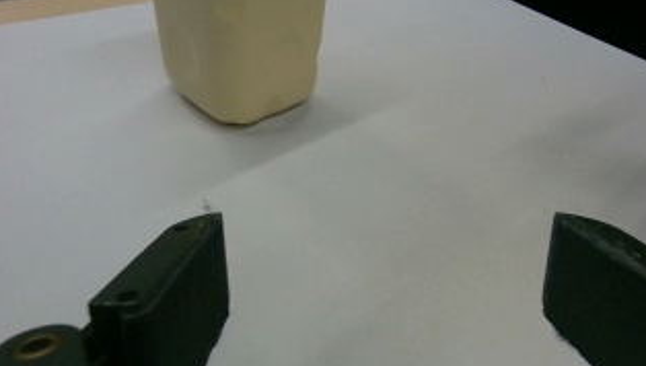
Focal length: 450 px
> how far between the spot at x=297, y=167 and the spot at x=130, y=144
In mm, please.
Around 100 mm.
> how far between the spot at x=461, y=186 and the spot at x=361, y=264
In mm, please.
Around 96 mm.
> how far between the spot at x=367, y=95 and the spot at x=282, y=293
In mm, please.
Around 191 mm.
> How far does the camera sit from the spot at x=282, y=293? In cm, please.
Approximately 20.6 cm.
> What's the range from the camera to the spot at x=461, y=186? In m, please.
Around 0.279 m.
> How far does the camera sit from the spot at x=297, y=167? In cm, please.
Around 27.4 cm.
